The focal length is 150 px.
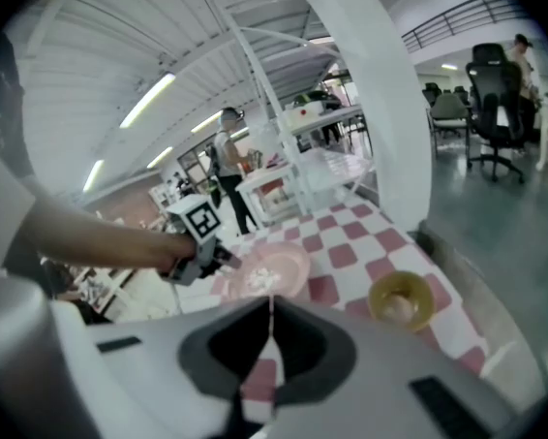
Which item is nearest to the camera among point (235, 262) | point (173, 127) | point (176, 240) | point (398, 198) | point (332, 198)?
point (176, 240)

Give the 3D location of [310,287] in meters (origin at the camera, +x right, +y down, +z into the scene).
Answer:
(0.088, 0.163, 0.324)

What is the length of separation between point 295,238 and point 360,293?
0.290 metres

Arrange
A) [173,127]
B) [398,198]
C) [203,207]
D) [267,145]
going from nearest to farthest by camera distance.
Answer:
[203,207] → [398,198] → [173,127] → [267,145]

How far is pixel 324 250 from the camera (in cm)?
40.9

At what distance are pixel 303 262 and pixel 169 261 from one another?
0.306 metres

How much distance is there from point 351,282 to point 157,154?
5465mm

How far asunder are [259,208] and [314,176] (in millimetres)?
1808

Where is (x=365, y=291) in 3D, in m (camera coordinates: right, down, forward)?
(0.193, 0.149, 0.256)

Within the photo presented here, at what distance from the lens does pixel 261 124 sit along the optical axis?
4.370 m

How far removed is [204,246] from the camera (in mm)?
233

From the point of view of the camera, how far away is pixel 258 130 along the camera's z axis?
4.471 metres

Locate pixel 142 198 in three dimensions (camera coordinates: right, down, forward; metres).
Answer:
(-4.978, -0.864, 4.366)

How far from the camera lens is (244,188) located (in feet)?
4.552

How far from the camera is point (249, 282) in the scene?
414mm

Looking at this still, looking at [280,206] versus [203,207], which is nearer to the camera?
[203,207]

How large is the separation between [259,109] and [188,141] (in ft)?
8.816

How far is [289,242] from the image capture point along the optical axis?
1.484 feet

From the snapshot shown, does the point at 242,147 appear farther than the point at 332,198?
Yes

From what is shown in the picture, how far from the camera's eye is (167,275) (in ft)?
0.681

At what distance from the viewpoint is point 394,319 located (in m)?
0.181

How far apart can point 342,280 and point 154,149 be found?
5483 millimetres

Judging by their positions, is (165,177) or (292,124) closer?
(292,124)
